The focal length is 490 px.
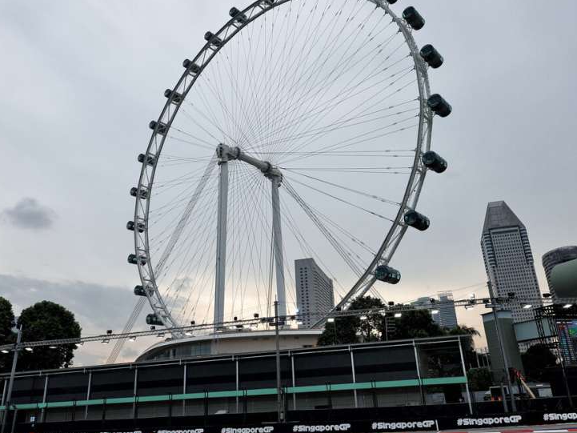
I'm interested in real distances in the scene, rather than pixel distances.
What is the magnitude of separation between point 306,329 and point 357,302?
11341mm

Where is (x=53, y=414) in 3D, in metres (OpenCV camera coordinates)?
(-29.62, 25.01, 62.67)

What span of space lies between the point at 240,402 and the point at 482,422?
31.1 m

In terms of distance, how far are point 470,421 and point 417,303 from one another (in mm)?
19471

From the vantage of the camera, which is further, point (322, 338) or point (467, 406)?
point (322, 338)

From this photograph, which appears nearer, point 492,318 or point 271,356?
point 271,356

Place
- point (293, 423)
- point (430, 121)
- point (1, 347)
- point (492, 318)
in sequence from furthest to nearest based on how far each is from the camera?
point (492, 318) > point (1, 347) > point (430, 121) > point (293, 423)

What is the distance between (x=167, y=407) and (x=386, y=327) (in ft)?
96.2

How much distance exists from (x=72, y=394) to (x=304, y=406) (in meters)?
29.9

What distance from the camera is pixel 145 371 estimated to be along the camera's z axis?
195 feet

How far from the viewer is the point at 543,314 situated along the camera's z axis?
61178 mm

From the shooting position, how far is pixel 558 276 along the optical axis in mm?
71876

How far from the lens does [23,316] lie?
76333 mm

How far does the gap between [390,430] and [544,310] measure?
38.6m

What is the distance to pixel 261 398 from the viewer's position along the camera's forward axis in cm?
5442

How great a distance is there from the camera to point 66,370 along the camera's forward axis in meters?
62.4

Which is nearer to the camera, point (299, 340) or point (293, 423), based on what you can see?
point (293, 423)

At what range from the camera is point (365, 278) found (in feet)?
135

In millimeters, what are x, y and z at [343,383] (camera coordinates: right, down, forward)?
(5792, 17483, 51294)

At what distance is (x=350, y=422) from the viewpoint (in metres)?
32.2

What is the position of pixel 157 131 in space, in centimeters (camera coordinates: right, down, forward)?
(-1689, -1093, 6331)

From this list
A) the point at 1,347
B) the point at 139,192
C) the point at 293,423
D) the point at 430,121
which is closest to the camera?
the point at 293,423

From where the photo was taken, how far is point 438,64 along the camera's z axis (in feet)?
128
